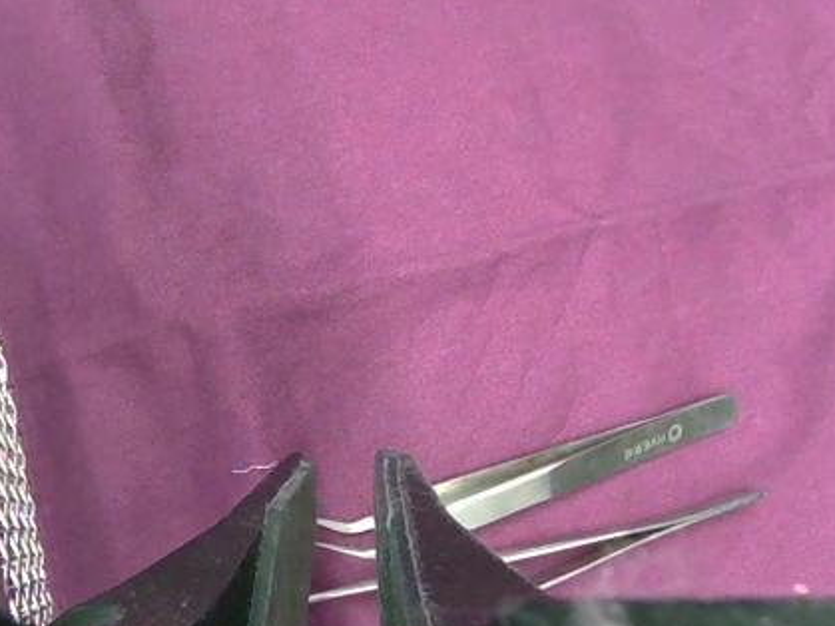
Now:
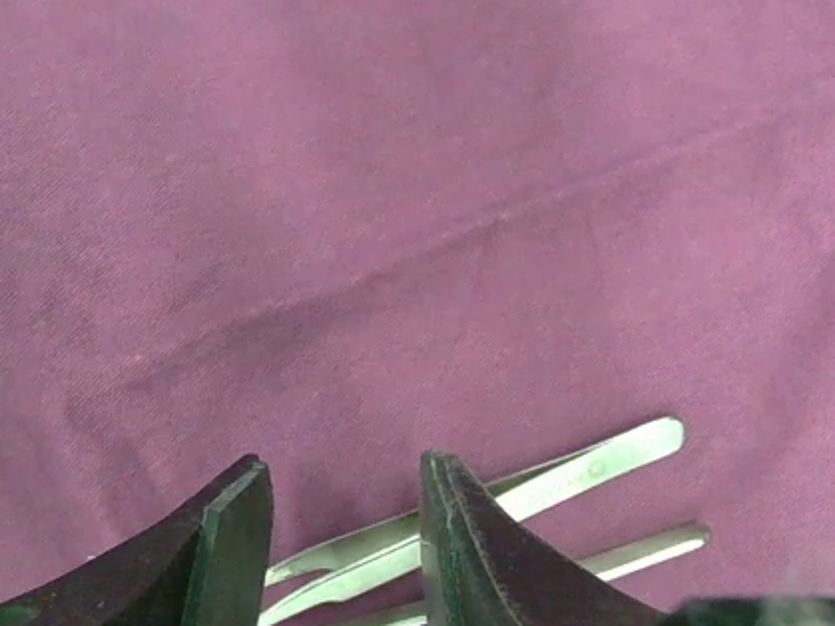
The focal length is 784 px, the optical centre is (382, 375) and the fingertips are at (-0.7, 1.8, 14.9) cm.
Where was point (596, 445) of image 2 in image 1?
[670, 414]
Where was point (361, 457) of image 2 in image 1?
[480, 409]
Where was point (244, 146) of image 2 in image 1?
[395, 147]
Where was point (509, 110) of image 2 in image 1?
[598, 153]
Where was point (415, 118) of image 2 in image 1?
[530, 148]
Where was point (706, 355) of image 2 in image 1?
[748, 351]
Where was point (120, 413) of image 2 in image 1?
[281, 338]
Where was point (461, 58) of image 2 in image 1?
[564, 112]
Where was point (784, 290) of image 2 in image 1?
[799, 306]
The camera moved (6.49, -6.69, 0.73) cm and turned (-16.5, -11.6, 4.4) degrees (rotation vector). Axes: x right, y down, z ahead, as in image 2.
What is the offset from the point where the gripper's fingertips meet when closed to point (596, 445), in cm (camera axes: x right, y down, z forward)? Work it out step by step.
Same point in image 1: (670, 414)
Lens distortion: small
Corrected for the turn = (670, 414) rotated by (16.5, 11.6, -4.4) degrees = (876, 143)
Parallax in y = 143 − 445 = -302 px
Pixels from centre = 143 − 375 = -232 px
Depth = (focal length × move down − pixels from centre × move ahead) ÷ parallax = (784 × (-6.69) − (-232) × 0.73) ÷ (-302) = (-5244.96 − (-169.36)) ÷ (-302) = -5075.6 ÷ (-302) = 16.8 cm
Right of the camera = (x − centre x) × depth ÷ focal length = (596 − 382) × 16.8 ÷ 784 = 4.6 cm
Down from the camera = (y − centre y) × depth ÷ focal length = (445 − 375) × 16.8 ÷ 784 = 1.5 cm
Offset = (right, down, depth) − fingertips = (4.6, 1.5, 16.8) − (-0.7, 1.8, 14.9) = (5.3, -0.3, 1.9) cm
Is that point where the fingertips would close? no
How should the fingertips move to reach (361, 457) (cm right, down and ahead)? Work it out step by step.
Same point in image 1: (480, 409)
Lens distortion: small
Corrected for the turn = (480, 409) rotated by (16.5, 11.6, -4.4) degrees = (648, 160)
Parallax in y = 160 − 457 = -297 px
Pixels from centre = 160 − 375 = -215 px
Depth = (focal length × move down − pixels from centre × move ahead) ÷ parallax = (784 × (-6.69) − (-215) × 0.73) ÷ (-297) = (-5244.96 − (-156.95)) ÷ (-297) = -5088.01 ÷ (-297) = 17.1 cm
Right of the camera = (x − centre x) × depth ÷ focal length = (361 − 382) × 17.1 ÷ 784 = -0.5 cm
Down from the camera = (y − centre y) × depth ÷ focal length = (457 − 375) × 17.1 ÷ 784 = 1.8 cm
Offset = (right, down, depth) − fingertips = (-0.5, 1.8, 17.1) − (-0.7, 1.8, 14.9) = (0.2, 0.0, 2.2) cm
Is that point where the fingertips would close? maybe
